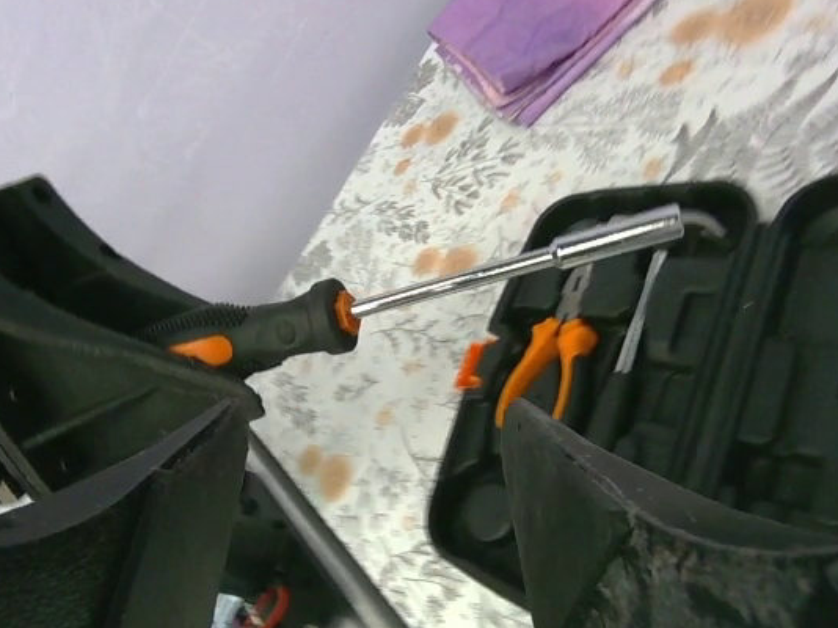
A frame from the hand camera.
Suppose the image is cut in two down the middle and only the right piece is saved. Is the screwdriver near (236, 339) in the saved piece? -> no
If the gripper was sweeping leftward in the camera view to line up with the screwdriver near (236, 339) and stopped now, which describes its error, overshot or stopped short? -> stopped short
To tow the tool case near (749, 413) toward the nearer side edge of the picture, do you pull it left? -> no
